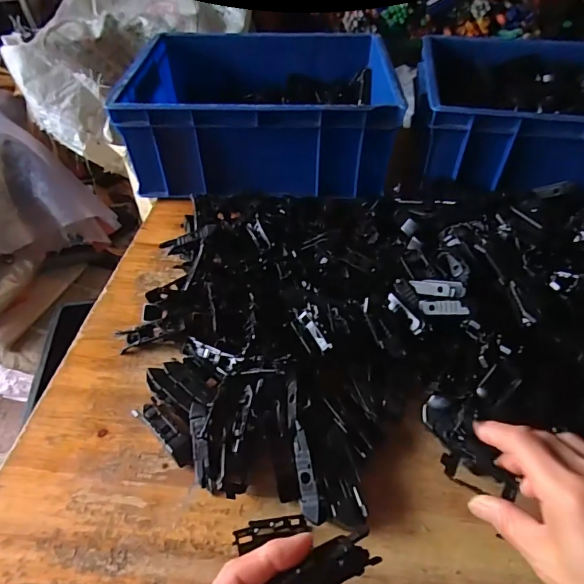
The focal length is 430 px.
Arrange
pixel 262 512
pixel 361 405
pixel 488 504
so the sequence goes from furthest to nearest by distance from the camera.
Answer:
pixel 361 405 → pixel 262 512 → pixel 488 504

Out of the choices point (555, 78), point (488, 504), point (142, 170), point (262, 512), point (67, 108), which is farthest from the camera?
point (67, 108)

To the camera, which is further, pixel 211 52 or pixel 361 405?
pixel 211 52

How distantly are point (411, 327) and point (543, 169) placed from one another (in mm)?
292

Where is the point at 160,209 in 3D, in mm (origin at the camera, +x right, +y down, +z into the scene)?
(-170, -107, 563)

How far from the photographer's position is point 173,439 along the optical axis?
0.333 m

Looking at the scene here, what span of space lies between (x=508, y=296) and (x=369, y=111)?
249mm

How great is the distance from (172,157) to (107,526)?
399 mm

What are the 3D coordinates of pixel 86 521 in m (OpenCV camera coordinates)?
(-0.144, 0.160, 0.304)

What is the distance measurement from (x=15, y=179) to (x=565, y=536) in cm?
137.4

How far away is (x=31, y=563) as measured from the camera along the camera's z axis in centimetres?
28.5

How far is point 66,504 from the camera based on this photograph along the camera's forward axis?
12.27 inches

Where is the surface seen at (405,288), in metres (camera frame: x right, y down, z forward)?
(0.104, -0.003, 0.399)

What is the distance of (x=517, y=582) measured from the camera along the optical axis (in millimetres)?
280

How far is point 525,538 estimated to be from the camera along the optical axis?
0.246 metres

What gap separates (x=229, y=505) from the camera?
0.312 m

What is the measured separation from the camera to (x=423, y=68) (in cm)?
57.9

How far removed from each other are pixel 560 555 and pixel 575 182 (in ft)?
1.396

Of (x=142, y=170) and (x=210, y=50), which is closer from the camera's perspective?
(x=142, y=170)

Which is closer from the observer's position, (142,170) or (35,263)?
(142,170)

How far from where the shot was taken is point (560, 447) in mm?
251

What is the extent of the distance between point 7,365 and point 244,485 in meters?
1.120

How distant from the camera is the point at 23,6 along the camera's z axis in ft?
5.083
